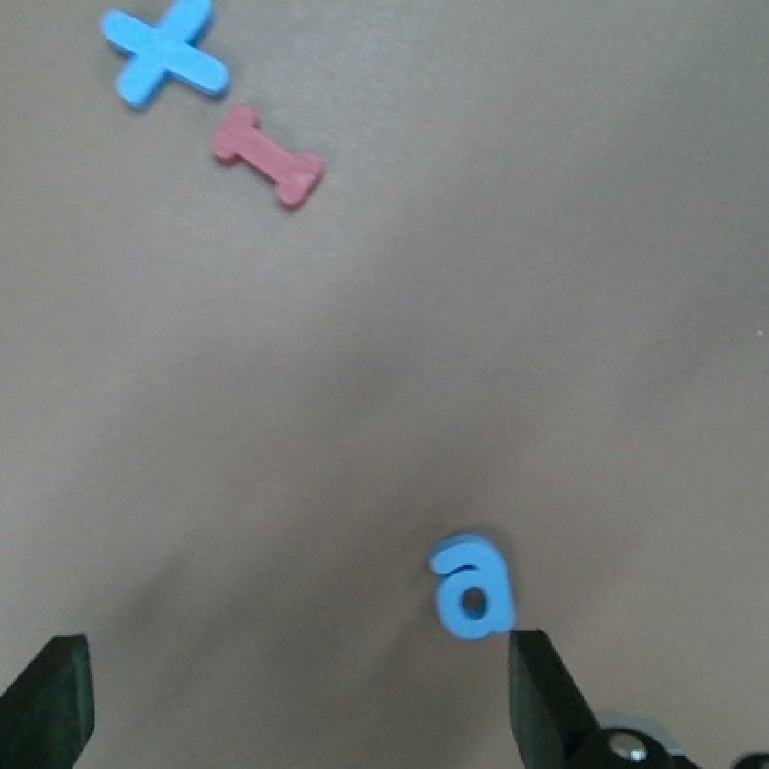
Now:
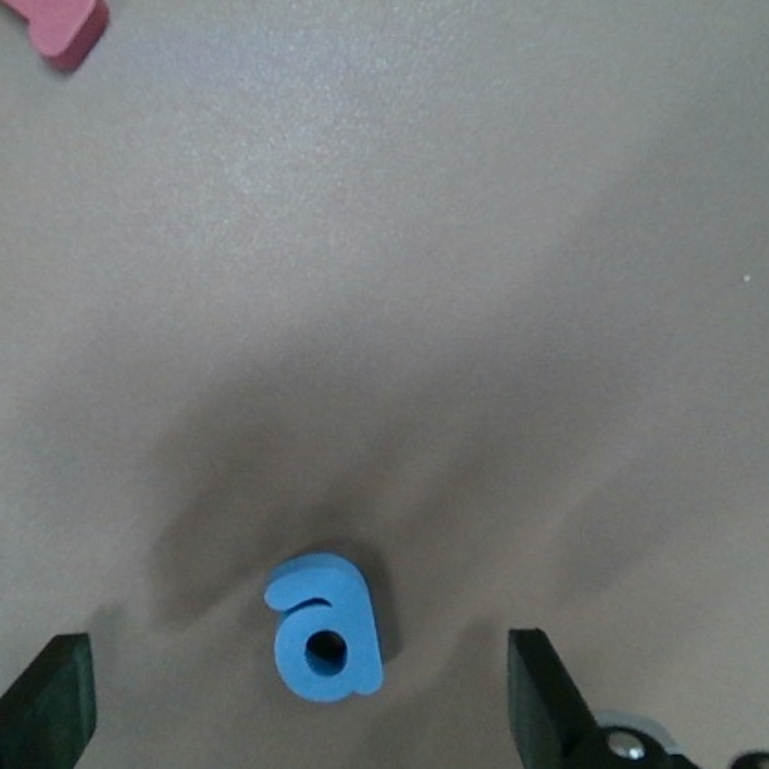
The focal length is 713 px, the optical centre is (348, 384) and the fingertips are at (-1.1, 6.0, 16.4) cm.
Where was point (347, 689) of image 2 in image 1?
[488, 629]
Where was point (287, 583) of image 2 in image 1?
[448, 554]
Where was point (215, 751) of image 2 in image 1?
[385, 676]
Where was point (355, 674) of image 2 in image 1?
[493, 619]
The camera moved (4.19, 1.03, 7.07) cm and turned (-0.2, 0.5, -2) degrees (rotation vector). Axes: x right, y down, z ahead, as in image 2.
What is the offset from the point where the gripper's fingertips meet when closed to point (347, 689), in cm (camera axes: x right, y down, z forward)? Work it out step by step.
Match in image 1: (488, 629)
Lens distortion: small
With the camera's turn undone = (488, 629) rotated by (0.2, -0.5, 2) degrees = (473, 630)
Disparity in x = 473 − 347 = 126 px
Pixels from centre = 473 − 348 = 125 px
Depth = (focal length × move right − pixels from centre × move ahead) / disparity = (713 × 4.19 − 125 × 7.07) / 126 = (2987.47 − 883.75) / 126 = 2103.72 / 126 = 16.7 cm
Right of the camera = (x − centre x) × depth / focal length = (347 − 348) × 16.7 / 713 = 0.0 cm
Down from the camera = (y − centre y) × depth / focal length = (689 − 384) × 16.7 / 713 = 7.1 cm
Offset = (right, down, depth) − fingertips = (0.0, 7.1, 16.7) − (-1.1, 6.0, 16.4) = (1.1, 1.1, 0.3) cm
Is that point where the fingertips would close? maybe
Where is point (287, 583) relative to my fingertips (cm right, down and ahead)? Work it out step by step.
Match in image 1: (448, 554)
Lens distortion: small
With the camera's turn undone = (448, 554) rotated by (0.2, -0.5, 2) degrees = (436, 554)
Disparity in x = 436 − 287 = 149 px
Pixels from centre = 436 − 348 = 88 px
Depth = (focal length × move right − pixels from centre × move ahead) / disparity = (713 × 4.19 − 88 × 7.07) / 149 = (2987.47 − 622.16) / 149 = 2365.31 / 149 = 15.9 cm
Right of the camera = (x − centre x) × depth / focal length = (287 − 348) × 15.9 / 713 = -1.4 cm
Down from the camera = (y − centre y) × depth / focal length = (583 − 384) × 15.9 / 713 = 4.4 cm
Offset = (right, down, depth) − fingertips = (-1.4, 4.4, 15.9) − (-1.1, 6.0, 16.4) = (-0.3, -1.6, -0.5) cm
Is that point where the fingertips would close? maybe
